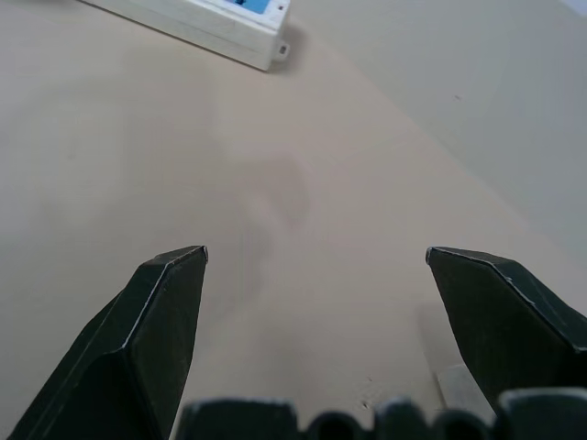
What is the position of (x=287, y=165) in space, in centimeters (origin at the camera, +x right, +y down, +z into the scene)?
(-0.1, -3.7, 24.5)

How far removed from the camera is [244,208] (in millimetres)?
218

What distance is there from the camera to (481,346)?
0.079 m

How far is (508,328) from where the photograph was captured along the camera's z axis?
0.228 feet

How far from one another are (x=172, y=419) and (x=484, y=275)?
0.233ft

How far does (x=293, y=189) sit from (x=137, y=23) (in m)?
0.167

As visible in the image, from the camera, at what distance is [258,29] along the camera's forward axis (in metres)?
0.249

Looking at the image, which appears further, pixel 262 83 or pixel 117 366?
pixel 262 83

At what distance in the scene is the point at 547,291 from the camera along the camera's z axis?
2.66 inches

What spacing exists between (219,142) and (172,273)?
17.2 centimetres

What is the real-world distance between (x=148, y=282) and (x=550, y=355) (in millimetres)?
73

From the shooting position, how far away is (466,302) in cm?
8.4

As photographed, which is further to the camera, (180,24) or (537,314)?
(180,24)

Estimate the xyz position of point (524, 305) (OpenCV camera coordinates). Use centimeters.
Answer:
(4.3, 1.6, 6.6)

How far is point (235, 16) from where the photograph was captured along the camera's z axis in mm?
246

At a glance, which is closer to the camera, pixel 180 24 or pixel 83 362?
pixel 83 362

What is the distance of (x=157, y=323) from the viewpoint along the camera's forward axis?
2.62 inches

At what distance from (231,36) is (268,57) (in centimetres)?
2.9

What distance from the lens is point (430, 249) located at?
0.103m

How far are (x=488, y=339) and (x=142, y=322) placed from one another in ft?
0.226

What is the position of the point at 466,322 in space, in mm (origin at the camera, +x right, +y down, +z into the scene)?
(42, 24, 84)
